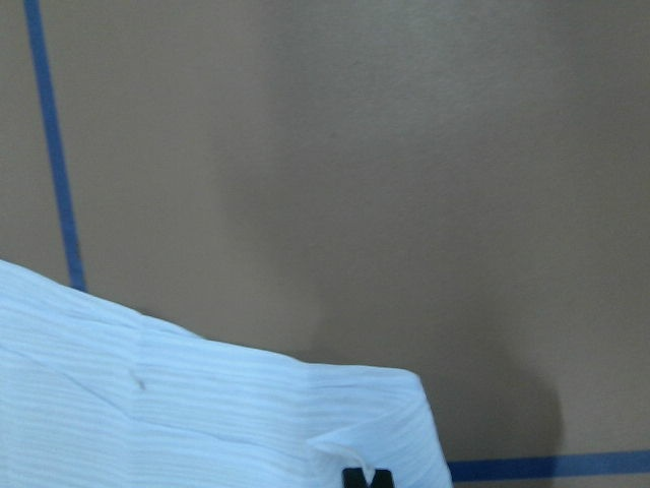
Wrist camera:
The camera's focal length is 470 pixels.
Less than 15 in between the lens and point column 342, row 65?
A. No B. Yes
B

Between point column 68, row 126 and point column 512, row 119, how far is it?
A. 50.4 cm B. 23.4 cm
B

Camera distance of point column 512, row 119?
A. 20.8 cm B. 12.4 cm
A

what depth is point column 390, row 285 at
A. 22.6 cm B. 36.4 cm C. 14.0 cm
A

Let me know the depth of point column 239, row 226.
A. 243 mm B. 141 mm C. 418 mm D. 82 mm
A

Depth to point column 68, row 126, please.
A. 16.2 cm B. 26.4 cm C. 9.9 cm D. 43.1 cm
B

